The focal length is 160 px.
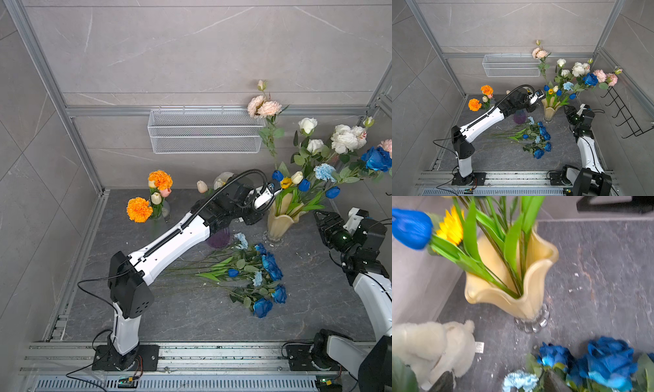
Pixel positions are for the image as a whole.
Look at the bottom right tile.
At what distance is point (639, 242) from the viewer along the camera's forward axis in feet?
1.456

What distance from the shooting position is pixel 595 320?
0.380 m

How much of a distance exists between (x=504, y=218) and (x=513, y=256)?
0.052 m

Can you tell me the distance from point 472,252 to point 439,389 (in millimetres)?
164

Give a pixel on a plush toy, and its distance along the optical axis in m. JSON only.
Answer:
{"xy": [430, 347], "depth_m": 0.250}

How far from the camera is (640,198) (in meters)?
0.184

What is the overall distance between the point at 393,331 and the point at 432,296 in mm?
274

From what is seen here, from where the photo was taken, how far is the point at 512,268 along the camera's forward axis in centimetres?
24.7

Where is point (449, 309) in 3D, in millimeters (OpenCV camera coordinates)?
(-251, 48, 494)

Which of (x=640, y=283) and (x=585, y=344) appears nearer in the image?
(x=585, y=344)

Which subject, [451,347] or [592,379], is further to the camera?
[451,347]

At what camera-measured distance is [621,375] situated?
235 millimetres

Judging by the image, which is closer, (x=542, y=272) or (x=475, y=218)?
(x=475, y=218)

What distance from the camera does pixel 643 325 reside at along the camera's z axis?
1.169ft

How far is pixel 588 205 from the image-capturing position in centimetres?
22.6

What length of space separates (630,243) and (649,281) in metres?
0.109

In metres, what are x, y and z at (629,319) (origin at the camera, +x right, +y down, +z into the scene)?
(0.217, 0.050, 0.367)

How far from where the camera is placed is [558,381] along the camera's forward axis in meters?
0.085

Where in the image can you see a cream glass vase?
[517, 294]
